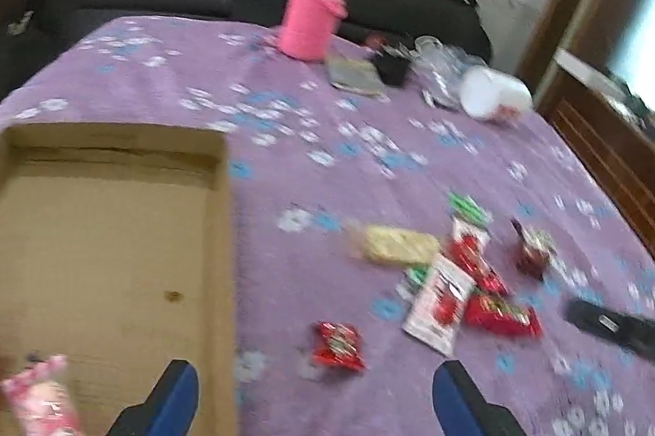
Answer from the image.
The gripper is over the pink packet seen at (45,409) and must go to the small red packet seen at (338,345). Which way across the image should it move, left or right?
right
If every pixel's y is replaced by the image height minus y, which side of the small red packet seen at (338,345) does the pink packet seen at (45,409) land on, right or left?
left
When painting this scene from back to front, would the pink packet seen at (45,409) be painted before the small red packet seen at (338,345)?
no
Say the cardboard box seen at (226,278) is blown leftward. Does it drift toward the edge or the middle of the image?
the edge
